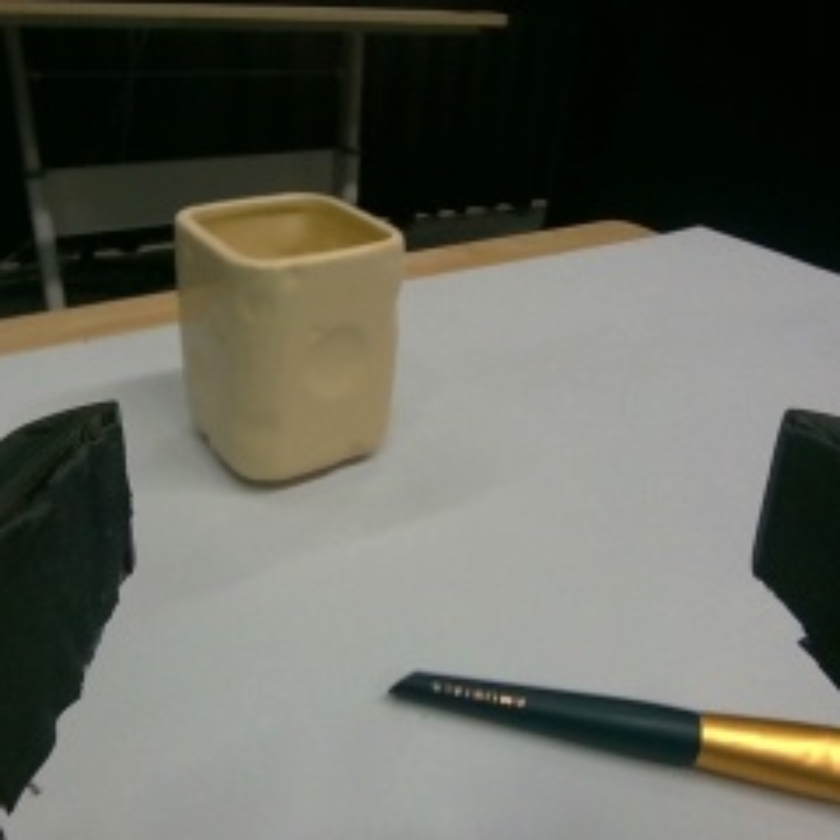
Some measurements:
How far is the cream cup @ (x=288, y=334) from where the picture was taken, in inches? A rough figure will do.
12 inches
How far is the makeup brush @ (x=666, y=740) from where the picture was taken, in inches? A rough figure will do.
9 inches
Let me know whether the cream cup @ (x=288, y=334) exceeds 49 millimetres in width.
Yes
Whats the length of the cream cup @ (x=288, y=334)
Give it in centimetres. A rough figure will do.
14 centimetres
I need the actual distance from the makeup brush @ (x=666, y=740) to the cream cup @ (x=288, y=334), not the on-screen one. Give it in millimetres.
198 millimetres
